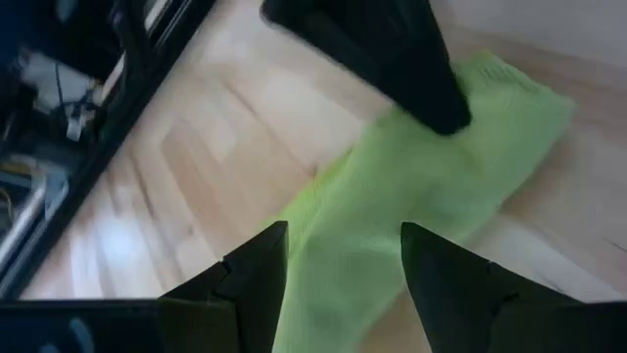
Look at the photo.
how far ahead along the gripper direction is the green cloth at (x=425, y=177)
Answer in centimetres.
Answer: 3.8 cm
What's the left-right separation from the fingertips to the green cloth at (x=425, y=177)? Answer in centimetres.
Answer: 3.9 cm right
